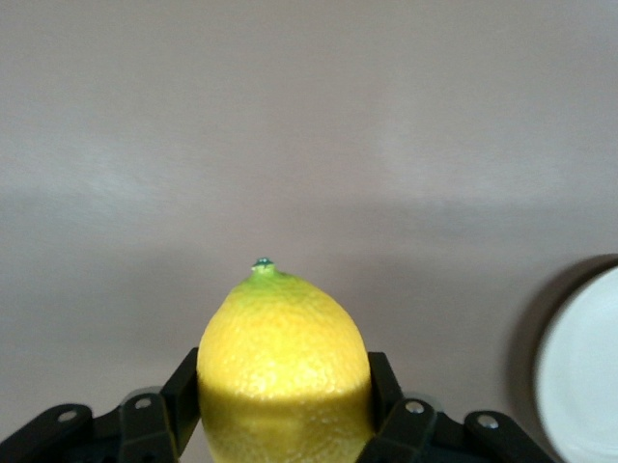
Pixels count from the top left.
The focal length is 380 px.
**Tell me the distance between the lemon at 282,370 and the cream plate at 579,377.**
Around 30.5 centimetres, point to point.

**please estimate depth for the lemon at 282,370**
Approximately 11.3 centimetres.

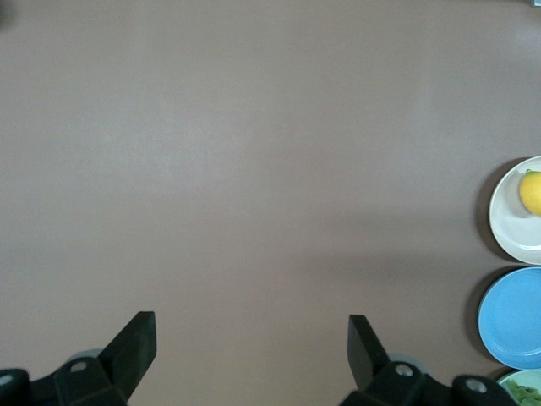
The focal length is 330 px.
**Tell me the distance between the spot at 199,374 and the white plate at 507,223.**
Around 64.0 centimetres, point to point.

**please estimate depth for the spot at 163,197**
Approximately 59.9 centimetres.

